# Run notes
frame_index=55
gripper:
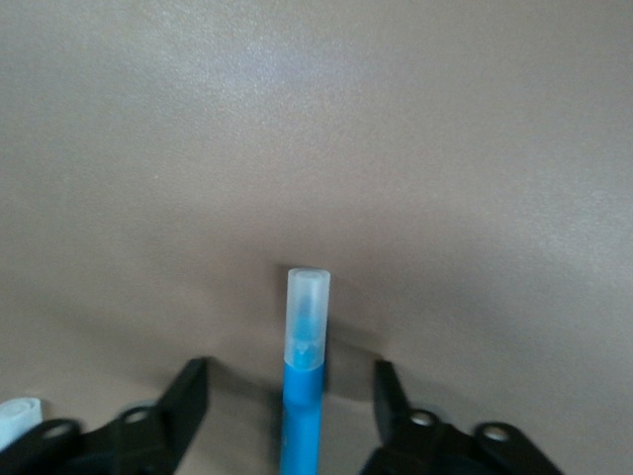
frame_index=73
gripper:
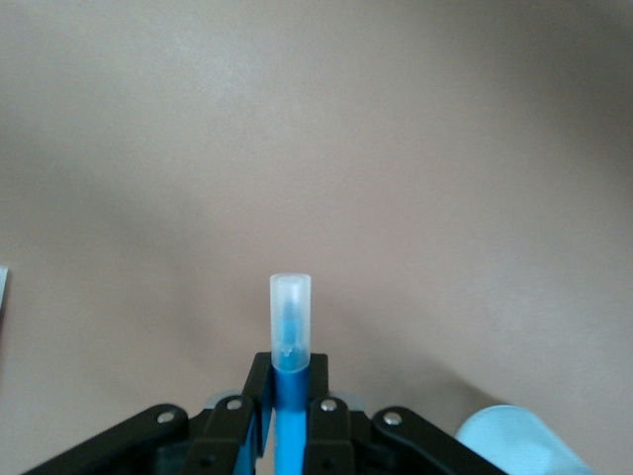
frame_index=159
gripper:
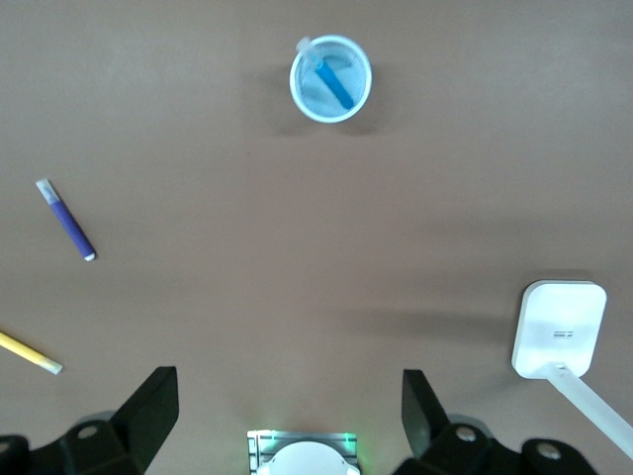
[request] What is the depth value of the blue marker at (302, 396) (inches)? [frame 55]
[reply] About 5.7 inches.
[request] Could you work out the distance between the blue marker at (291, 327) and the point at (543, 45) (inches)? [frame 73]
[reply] About 11.9 inches.
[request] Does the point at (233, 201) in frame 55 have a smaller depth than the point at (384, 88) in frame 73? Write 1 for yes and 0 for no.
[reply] 1
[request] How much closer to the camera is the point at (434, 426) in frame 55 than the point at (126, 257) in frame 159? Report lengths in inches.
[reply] 19.0 inches.
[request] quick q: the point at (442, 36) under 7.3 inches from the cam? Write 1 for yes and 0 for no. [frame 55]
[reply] 1
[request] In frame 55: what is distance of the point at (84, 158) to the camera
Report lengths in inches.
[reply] About 5.5 inches.
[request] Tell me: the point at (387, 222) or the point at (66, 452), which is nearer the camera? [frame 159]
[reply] The point at (66, 452).
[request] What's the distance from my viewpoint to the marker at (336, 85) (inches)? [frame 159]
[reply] About 18.1 inches.
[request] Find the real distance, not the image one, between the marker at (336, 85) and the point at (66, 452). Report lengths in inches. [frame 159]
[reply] About 17.4 inches.
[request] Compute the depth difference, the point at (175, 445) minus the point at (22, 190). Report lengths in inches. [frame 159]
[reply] About 5.1 inches.
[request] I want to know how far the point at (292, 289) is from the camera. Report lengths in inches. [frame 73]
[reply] About 5.6 inches.
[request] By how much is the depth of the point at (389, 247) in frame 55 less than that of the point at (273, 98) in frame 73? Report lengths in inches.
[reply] 6.1 inches.
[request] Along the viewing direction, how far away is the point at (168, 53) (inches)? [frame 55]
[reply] About 5.2 inches.
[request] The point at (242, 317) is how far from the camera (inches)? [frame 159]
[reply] About 24.2 inches.
